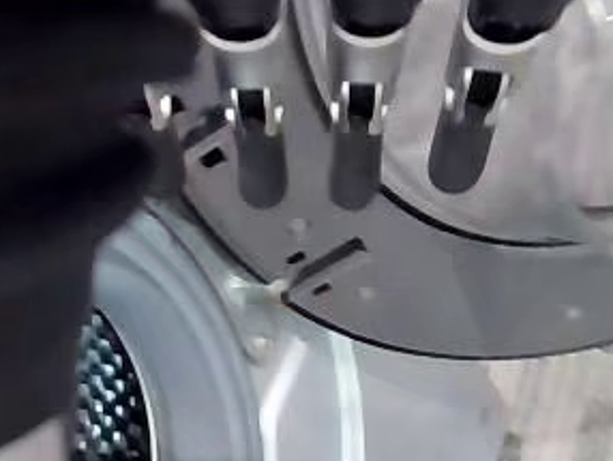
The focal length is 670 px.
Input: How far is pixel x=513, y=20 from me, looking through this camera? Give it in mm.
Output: Its depth is about 118 millimeters.
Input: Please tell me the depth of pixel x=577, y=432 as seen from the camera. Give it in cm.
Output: I'd say 49.9 centimeters.
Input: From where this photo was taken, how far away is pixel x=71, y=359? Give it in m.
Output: Close to 0.074 meters.
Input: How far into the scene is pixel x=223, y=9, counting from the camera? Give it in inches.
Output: Depth: 5.3 inches.
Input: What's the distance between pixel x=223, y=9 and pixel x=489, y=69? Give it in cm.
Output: 5.2 centimeters or so.
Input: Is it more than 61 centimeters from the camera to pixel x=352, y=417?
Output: No.
